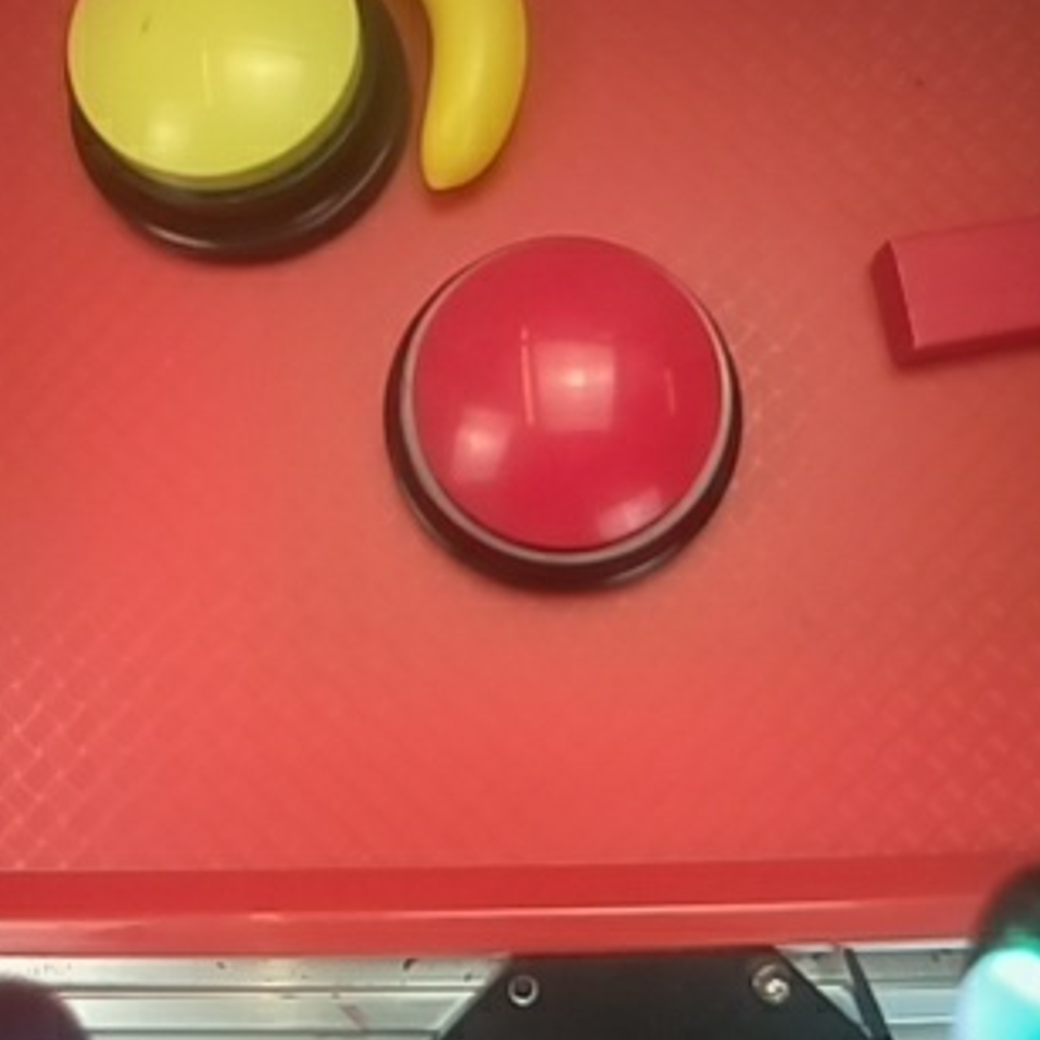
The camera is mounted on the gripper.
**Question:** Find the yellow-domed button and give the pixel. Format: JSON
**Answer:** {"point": [228, 72]}

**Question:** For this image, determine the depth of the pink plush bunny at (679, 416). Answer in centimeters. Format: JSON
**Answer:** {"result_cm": null}

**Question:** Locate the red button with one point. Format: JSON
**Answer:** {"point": [567, 408]}

